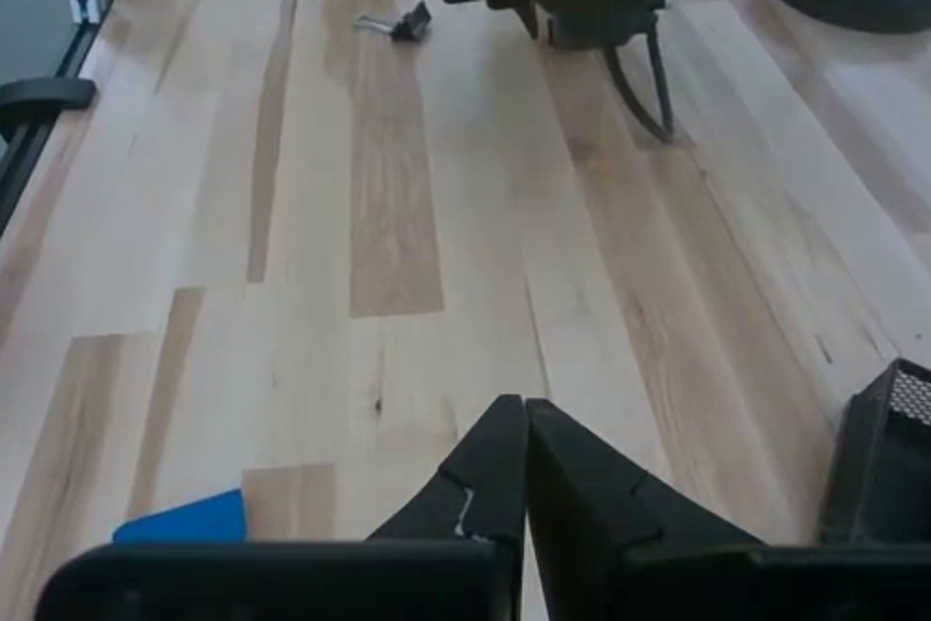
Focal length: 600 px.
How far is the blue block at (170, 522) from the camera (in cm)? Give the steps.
Real span ≈ 4.7 cm
Edges: (118, 528), (243, 514)
Span in pixels = √((243 − 118)² + (528 − 514)²) = 126 px
Distance from the camera = focal length × real span / span in pixels = 600 × 4.7 / 126 = 22.4 cm
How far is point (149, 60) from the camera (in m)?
0.423
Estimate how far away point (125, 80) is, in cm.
40.7
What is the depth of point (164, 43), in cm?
43.7
